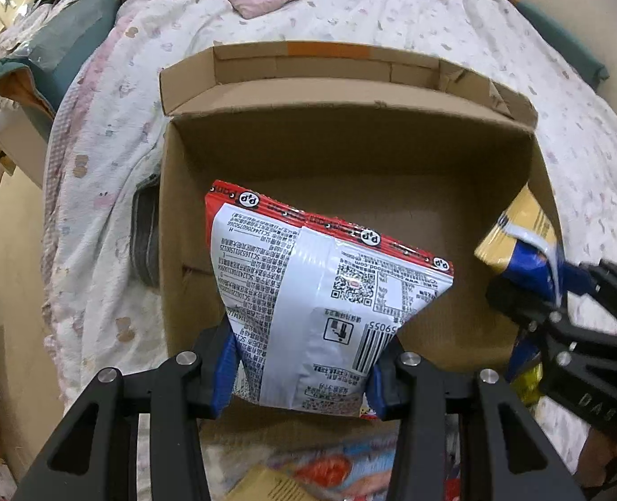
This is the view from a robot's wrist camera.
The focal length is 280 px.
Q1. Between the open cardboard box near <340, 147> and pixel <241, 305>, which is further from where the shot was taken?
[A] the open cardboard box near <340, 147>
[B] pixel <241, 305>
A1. A

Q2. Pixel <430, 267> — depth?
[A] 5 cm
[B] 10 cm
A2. B

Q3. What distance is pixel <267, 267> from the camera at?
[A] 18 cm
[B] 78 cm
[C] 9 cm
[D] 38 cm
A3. C

